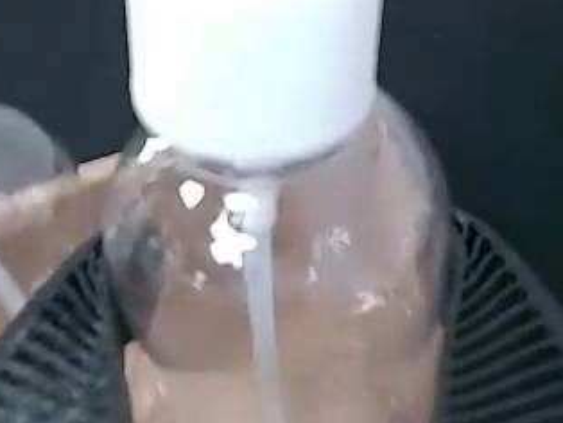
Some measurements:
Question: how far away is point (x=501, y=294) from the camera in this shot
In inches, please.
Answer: Point (x=501, y=294) sits about 4.3 inches away.

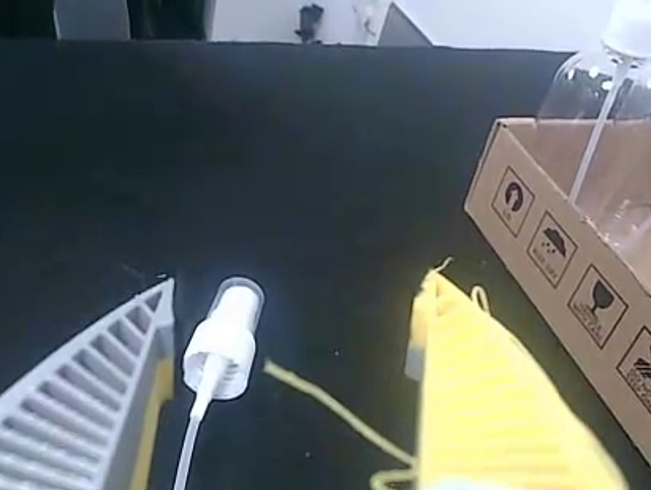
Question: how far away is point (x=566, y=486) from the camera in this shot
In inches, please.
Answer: Point (x=566, y=486) sits about 3.4 inches away.

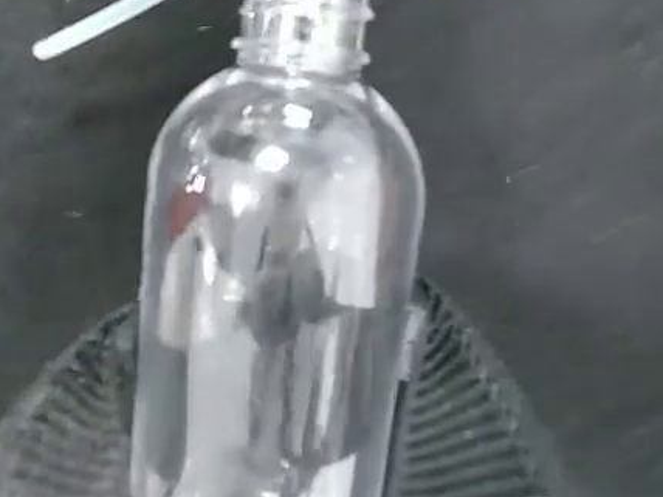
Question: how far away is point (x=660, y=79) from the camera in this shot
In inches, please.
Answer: Point (x=660, y=79) sits about 5.0 inches away.

